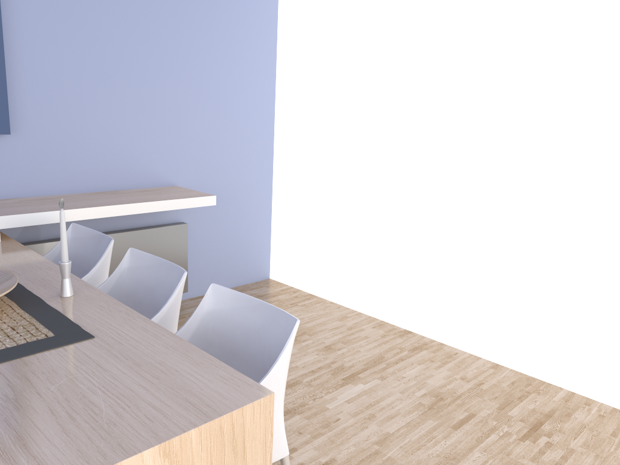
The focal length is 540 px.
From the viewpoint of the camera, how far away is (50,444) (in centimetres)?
108

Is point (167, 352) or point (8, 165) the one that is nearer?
point (167, 352)

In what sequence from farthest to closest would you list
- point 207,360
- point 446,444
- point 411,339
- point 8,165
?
point 411,339, point 8,165, point 446,444, point 207,360

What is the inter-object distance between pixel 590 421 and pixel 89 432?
2369mm

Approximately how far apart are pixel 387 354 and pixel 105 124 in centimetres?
219

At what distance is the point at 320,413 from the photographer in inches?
99.8

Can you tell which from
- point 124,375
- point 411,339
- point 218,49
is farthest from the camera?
point 218,49

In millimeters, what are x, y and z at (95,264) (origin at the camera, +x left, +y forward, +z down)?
(1036, 2591, 153)

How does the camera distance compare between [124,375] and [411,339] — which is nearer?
[124,375]

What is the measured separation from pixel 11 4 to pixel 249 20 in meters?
1.58

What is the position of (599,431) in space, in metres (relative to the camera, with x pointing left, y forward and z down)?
(-1.35, 2.50, 0.93)

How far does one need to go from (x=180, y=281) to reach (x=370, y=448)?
43.0 inches

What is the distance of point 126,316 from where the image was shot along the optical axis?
5.70 ft

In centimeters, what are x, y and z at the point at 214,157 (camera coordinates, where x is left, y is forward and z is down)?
(69, 388, -54)

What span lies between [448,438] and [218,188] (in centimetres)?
238

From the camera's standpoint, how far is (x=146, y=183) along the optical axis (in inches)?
139

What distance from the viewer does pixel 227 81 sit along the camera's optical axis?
3.84 meters

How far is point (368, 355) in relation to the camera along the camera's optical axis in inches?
125

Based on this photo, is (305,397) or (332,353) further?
(332,353)

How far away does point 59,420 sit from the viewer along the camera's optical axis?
1.16m

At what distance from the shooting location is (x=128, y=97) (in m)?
3.33

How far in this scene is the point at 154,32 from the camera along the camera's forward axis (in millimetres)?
3375

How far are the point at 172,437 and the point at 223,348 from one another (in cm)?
74
